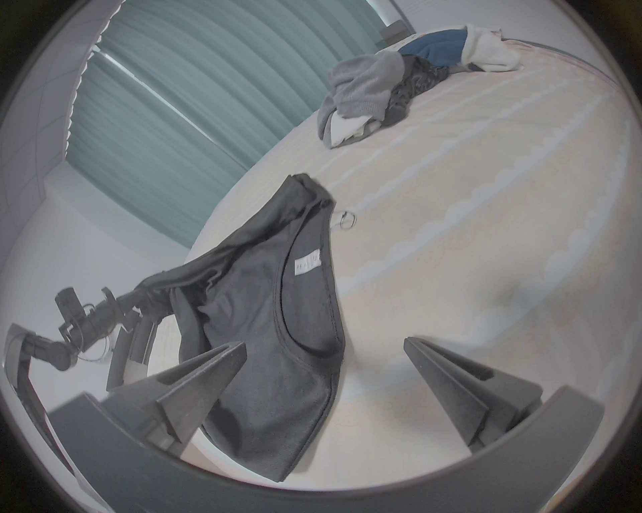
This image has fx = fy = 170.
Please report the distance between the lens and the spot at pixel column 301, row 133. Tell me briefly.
Approximately 681 mm.

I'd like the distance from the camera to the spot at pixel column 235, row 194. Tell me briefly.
884 mm.

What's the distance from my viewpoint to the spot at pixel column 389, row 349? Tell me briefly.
96 mm.

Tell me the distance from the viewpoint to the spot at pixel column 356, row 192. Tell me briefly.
Roughly 195 mm from the viewpoint.

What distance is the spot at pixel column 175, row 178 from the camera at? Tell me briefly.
1386 mm or so.

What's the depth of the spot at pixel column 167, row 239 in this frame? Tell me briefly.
1960 mm, roughly.

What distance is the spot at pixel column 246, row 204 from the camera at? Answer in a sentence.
The depth is 521 mm.

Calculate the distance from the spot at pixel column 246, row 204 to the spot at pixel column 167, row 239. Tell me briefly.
Around 2414 mm, point to point.

